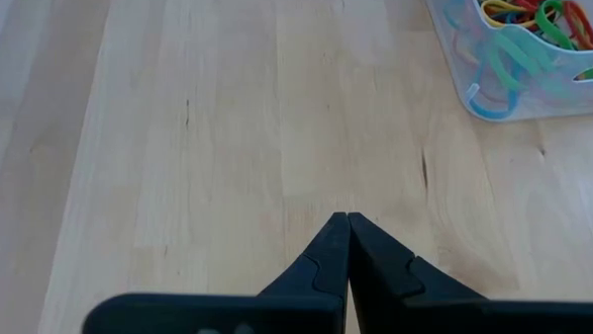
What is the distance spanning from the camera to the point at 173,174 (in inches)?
8.63

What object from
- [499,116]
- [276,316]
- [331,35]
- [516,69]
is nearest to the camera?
[276,316]

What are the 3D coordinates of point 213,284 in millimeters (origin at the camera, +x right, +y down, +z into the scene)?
(-49, 69, 192)

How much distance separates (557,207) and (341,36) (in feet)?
0.647

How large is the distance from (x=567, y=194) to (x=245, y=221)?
21.4 centimetres

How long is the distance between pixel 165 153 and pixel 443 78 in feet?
0.699

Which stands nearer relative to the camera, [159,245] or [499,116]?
[159,245]

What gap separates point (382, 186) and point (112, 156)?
183 mm

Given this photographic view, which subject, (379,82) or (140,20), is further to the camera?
(140,20)

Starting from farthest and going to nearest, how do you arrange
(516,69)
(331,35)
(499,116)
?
(331,35), (499,116), (516,69)

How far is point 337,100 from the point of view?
24.1 centimetres

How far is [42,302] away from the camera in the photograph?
189 mm

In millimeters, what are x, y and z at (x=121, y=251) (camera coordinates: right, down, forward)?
(-106, 51, 200)

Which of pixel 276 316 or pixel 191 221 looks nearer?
pixel 276 316

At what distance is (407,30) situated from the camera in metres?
0.267

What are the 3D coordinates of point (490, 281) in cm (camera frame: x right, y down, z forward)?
(11.7, 6.9, 19.1)

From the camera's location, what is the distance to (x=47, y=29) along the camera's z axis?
0.268 meters

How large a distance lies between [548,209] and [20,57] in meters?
0.398

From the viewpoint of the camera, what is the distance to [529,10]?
0.760 feet

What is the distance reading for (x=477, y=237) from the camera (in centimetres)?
20.1

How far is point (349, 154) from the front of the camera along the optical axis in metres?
0.224

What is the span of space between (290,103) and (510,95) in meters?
0.156

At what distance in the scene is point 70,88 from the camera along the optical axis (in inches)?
9.68
